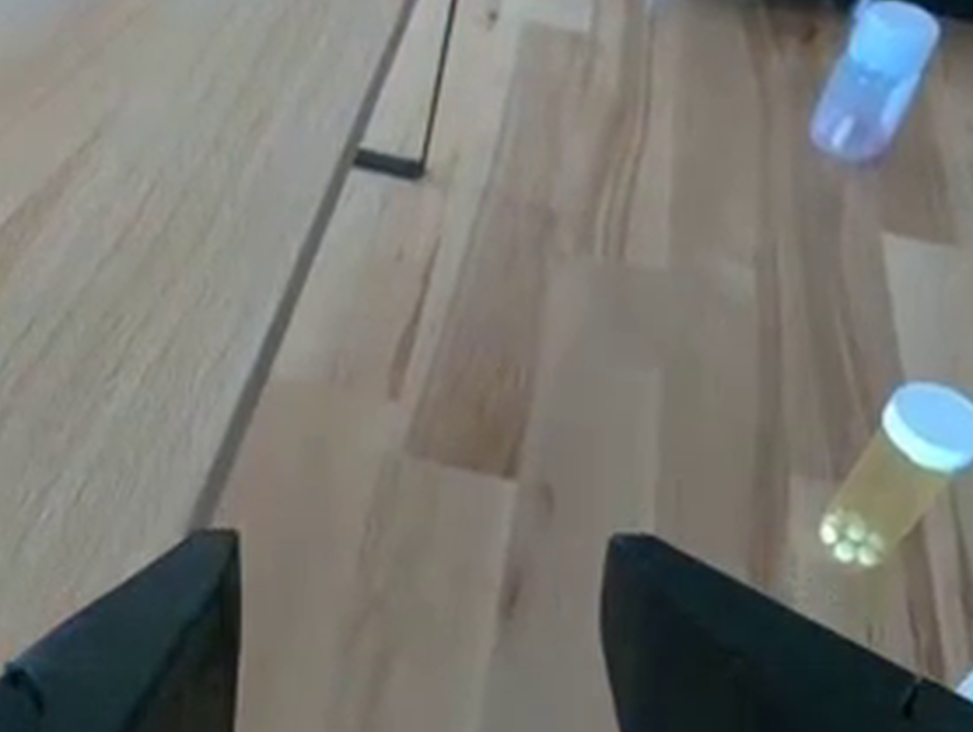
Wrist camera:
- Determine whether the yellow bottle at pixel column 936, row 432 is narrower than 1 centimetre. (yes/no)
- no
